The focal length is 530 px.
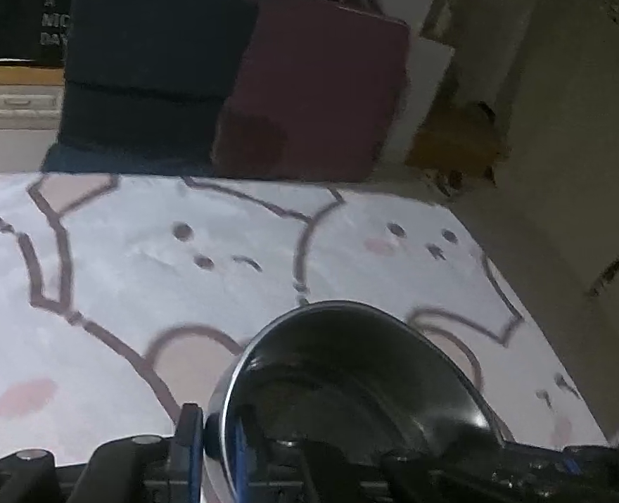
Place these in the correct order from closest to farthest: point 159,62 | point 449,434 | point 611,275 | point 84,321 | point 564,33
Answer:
point 449,434 < point 84,321 < point 159,62 < point 611,275 < point 564,33

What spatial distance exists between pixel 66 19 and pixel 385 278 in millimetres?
1750

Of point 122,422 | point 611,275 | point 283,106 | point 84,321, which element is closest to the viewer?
point 122,422

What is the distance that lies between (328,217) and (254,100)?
1.36m

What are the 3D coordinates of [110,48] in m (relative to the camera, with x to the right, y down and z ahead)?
(-0.407, -0.443, 1.007)

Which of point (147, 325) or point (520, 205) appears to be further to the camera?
point (520, 205)

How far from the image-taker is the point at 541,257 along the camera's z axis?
253.1 cm

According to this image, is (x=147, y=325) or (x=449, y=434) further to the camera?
(x=147, y=325)

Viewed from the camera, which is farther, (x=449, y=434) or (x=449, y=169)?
(x=449, y=169)

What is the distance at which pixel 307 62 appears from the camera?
189.4 centimetres

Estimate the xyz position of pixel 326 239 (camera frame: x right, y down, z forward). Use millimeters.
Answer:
(20, -13, 593)

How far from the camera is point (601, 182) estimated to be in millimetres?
2374

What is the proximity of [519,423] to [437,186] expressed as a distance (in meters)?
2.24

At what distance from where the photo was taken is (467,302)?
597 mm

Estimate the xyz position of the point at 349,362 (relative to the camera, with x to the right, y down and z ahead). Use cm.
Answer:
(1.5, 4.1, 19.5)

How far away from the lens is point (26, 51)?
1.73 meters

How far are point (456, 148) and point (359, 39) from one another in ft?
3.55

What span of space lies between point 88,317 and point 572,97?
2.81 meters

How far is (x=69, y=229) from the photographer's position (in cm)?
46.6

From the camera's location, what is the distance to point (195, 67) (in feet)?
3.59

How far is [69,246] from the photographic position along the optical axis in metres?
0.45

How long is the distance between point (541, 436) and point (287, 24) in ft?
5.42

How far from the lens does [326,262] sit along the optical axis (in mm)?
563
